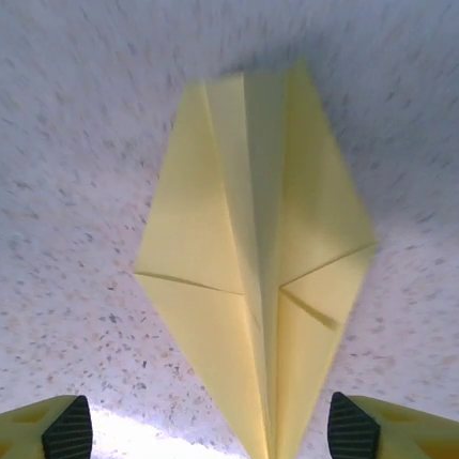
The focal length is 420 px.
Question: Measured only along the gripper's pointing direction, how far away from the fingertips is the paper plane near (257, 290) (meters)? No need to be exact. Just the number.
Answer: 0.09

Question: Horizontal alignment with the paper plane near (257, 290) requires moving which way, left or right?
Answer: right

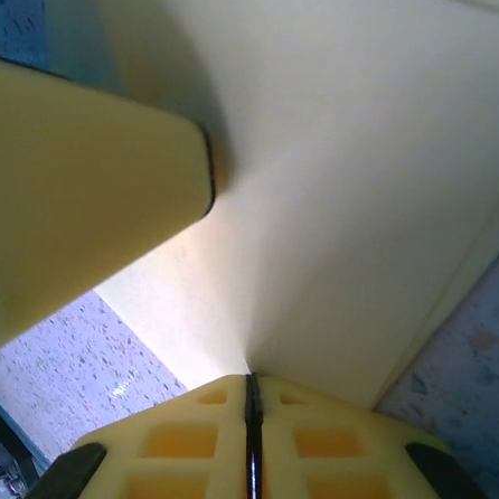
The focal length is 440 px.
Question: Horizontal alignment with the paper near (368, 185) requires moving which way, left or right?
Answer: right

